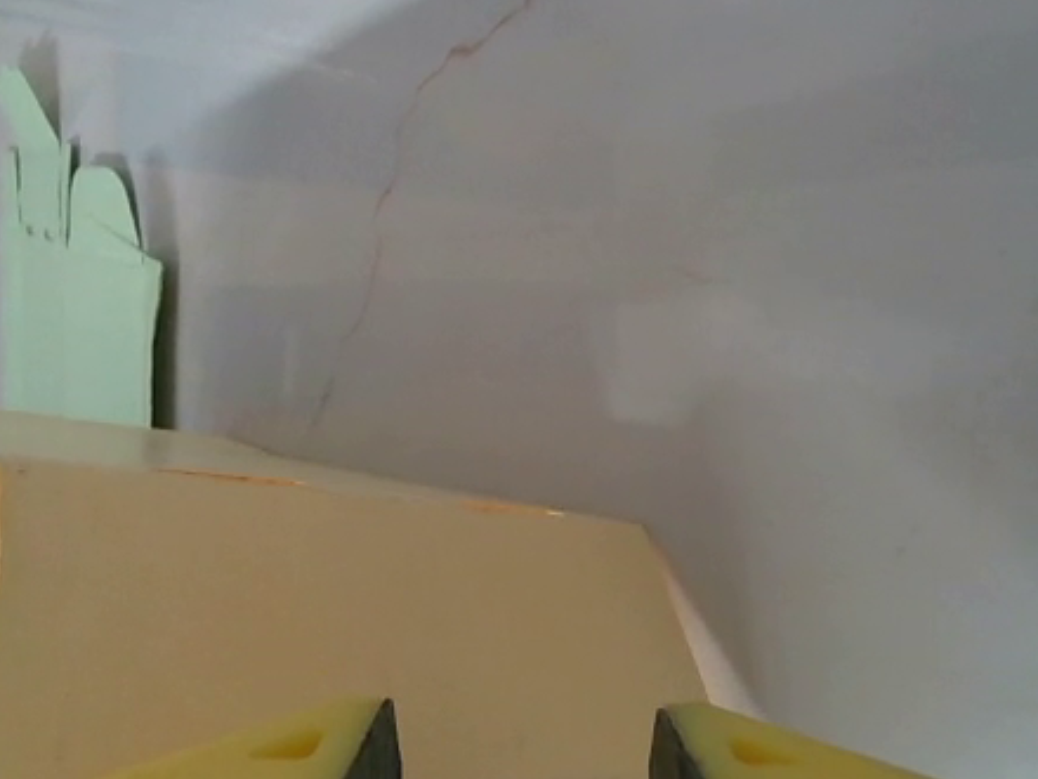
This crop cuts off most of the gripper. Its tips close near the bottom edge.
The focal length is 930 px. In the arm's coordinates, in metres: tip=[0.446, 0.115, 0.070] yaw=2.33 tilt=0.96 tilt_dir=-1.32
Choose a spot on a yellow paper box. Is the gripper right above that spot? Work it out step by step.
Yellow paper box: pixel (305, 624)
Where the gripper would land: (834, 641)
Gap right in the image ≈ -0.036 m
Gap up in the image ≈ 0.005 m
Image right, in the arm's axes = (cos(yaw), sin(yaw)) = (cos(2.33), sin(2.33)) = (-0.688, 0.725)
Image up, in the arm's axes = (-sin(yaw), cos(yaw)) = (-0.725, -0.688)
Move = gap right × image right + gap up × image up = -0.036 × (-0.688, 0.725) + 0.005 × (-0.725, -0.688) = (0.021, -0.030) m
Target = tip + move = (0.446, 0.115) + (0.021, -0.030) = (0.467, 0.085) m
Distance to move = √(0.021² + (-0.030)²) = 0.037 m
Lined up (within 0.02 m)? 0.037 ≥ 0.02, so no
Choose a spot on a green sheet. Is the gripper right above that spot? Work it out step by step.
Green sheet: pixel (81, 319)
Where the gripper would land: (834, 641)
Gap right in the image ≈ -0.405 m
Gap up in the image ≈ 0.055 m
Image right, in the arm's axes = (cos(yaw), sin(yaw)) = (cos(2.33), sin(2.33)) = (-0.688, 0.725)
Image up, in the arm's axes = (-sin(yaw), cos(yaw)) = (-0.725, -0.688)
Move = gap right × image right + gap up × image up = -0.405 × (-0.688, 0.725) + 0.055 × (-0.725, -0.688) = (0.239, -0.331) m
Target = tip + move = (0.446, 0.115) + (0.239, -0.331) = (0.685, -0.216) m
Distance to move = √(0.239² + (-0.331)²) = 0.408 m
Lined up (within 0.02 m)? 0.408 ≥ 0.02, so no
